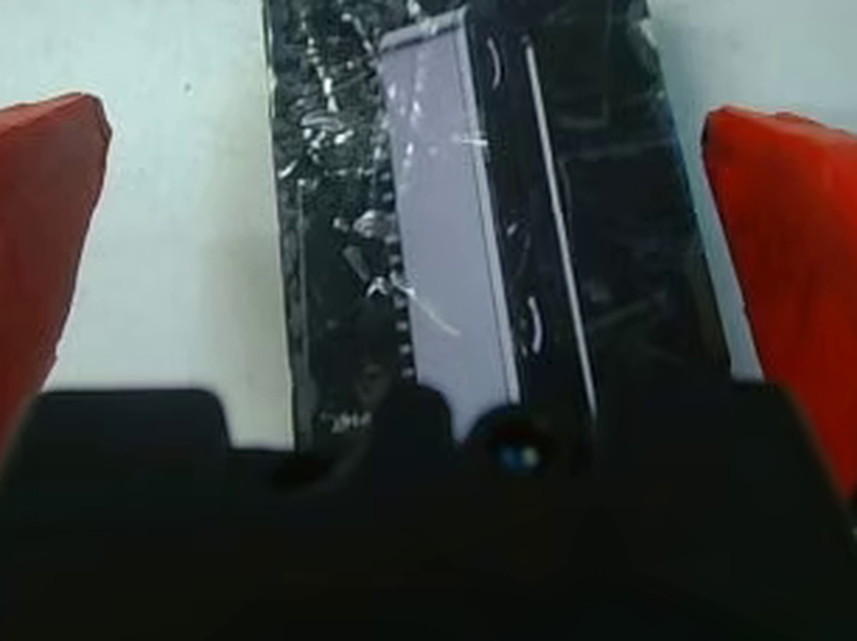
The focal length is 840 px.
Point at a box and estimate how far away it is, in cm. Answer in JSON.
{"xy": [497, 155], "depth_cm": 11.4}
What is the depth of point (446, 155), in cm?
11.5
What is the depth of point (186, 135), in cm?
14.8
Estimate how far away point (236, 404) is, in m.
0.134
